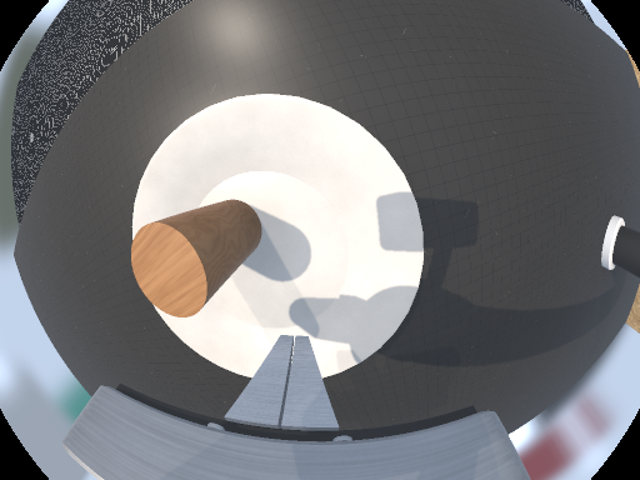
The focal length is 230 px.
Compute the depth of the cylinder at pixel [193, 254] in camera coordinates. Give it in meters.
0.07 m

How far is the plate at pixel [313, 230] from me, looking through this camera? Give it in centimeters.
15 cm

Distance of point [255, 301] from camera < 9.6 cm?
no

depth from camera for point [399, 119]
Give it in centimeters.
13 cm

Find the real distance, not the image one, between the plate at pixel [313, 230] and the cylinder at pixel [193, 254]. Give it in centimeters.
9 cm

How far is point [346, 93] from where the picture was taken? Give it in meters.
0.13 m

